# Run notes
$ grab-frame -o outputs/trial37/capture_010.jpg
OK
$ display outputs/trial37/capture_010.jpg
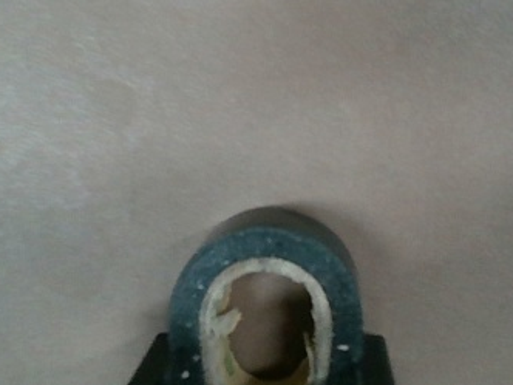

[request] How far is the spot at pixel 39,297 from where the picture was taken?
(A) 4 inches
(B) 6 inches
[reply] B
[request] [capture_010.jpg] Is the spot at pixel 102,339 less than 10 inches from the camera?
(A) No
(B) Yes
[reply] B
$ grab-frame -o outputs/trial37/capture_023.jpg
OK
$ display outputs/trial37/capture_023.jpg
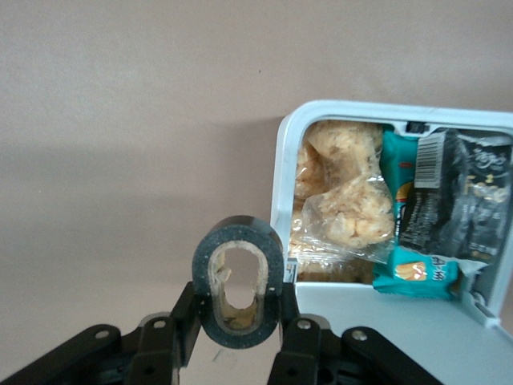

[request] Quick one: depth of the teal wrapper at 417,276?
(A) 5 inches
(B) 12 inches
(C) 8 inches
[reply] C
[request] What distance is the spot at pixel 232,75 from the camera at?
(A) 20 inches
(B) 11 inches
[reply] B
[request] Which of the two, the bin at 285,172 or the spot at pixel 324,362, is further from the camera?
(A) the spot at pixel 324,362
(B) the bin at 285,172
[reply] B
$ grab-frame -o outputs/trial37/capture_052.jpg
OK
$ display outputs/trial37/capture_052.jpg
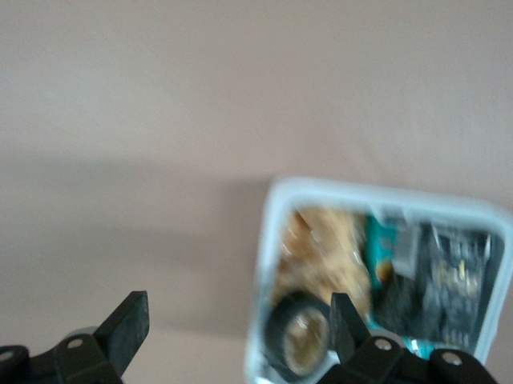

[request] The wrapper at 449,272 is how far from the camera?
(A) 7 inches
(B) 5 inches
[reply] A
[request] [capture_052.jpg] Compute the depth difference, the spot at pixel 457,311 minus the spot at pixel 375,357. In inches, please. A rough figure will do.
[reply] 3 inches.
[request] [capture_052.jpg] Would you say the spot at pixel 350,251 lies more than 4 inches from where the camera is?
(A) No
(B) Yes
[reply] B
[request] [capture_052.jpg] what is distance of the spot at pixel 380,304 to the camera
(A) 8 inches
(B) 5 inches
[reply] A
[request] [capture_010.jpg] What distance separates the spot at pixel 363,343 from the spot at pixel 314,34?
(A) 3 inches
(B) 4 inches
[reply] A
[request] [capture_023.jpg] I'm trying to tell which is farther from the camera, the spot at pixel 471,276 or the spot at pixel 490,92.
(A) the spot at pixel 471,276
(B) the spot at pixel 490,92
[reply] B
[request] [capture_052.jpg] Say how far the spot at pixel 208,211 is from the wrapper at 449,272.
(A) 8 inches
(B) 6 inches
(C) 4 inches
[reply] A
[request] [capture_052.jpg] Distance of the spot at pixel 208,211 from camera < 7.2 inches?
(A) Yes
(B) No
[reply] B
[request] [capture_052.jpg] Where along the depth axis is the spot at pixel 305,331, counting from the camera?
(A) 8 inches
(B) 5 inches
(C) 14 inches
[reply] A
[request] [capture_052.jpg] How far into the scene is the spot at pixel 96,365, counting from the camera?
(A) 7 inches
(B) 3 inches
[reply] B
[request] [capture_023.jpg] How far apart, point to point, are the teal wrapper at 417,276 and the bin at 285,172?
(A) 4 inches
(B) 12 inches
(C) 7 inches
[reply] A
